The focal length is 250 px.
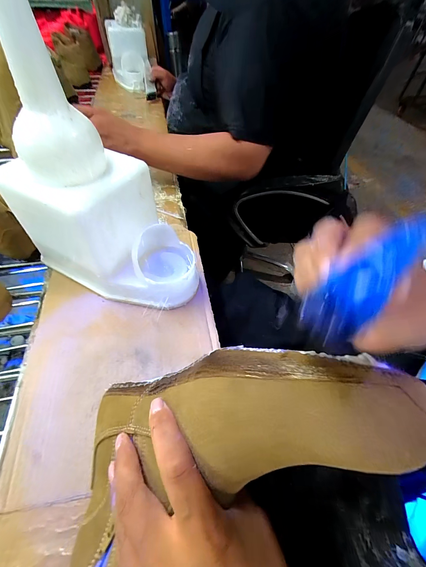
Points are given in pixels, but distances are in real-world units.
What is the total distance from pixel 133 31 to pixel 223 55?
57.1 cm

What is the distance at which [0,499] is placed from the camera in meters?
0.247

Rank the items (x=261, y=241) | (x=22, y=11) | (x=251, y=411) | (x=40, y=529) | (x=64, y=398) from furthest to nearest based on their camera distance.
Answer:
(x=261, y=241)
(x=64, y=398)
(x=40, y=529)
(x=22, y=11)
(x=251, y=411)

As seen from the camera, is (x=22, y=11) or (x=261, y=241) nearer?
(x=22, y=11)

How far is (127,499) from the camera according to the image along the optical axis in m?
0.150

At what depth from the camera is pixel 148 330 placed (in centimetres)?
35.2

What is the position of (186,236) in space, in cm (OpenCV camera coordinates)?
(-5.1, -9.0, 47.1)

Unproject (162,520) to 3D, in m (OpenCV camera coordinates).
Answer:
(-0.027, 0.128, 0.140)

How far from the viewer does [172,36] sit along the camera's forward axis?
1.065 m

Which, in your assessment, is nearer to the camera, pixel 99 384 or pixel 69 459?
pixel 69 459

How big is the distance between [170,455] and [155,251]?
291 millimetres

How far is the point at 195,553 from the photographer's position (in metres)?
0.127

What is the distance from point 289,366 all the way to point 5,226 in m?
0.474

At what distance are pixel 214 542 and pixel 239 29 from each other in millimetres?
720

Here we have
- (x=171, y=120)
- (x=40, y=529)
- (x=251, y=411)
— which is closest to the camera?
(x=251, y=411)

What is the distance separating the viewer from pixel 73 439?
0.276 m

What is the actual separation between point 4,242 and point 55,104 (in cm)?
28.3

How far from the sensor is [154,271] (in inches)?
14.59

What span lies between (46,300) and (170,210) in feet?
0.895

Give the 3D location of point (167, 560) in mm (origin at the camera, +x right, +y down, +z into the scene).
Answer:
(-23, 138, 130)

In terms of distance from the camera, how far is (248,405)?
0.128 meters

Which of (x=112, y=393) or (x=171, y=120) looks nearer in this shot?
(x=112, y=393)

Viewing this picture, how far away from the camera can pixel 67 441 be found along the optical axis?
0.901ft
